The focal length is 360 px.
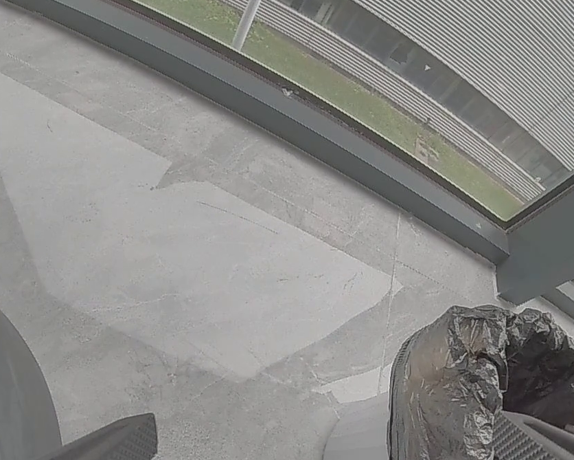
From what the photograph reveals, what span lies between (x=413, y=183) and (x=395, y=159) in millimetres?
58

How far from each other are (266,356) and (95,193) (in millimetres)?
290

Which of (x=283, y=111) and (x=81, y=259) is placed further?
(x=283, y=111)

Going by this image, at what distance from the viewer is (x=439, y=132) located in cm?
60.9

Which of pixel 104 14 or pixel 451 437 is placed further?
pixel 104 14

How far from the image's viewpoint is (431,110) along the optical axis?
0.583 m

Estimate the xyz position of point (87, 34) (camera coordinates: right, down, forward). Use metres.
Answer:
(-0.355, -0.343, 0.543)

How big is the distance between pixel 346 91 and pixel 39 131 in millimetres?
488

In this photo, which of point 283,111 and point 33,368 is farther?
point 283,111

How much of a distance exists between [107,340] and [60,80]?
0.405 meters

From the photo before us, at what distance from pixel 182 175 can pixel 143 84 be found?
0.641ft

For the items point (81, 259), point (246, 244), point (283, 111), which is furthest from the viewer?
point (283, 111)

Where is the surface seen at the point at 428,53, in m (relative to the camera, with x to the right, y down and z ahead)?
(0.223, -0.286, 0.514)

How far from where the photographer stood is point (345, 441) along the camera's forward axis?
0.337 metres

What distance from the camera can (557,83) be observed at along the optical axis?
0.466 metres

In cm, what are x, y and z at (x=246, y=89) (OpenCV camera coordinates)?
(-7.0, -23.2, 57.2)

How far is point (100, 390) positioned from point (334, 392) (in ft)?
0.876

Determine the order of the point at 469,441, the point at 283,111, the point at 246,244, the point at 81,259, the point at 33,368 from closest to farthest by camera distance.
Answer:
1. the point at 469,441
2. the point at 33,368
3. the point at 81,259
4. the point at 246,244
5. the point at 283,111

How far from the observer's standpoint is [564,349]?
260mm

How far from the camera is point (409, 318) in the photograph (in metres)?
0.520

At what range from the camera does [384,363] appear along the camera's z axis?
0.466m

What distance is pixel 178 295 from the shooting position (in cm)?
40.0

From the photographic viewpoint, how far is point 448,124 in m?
0.592
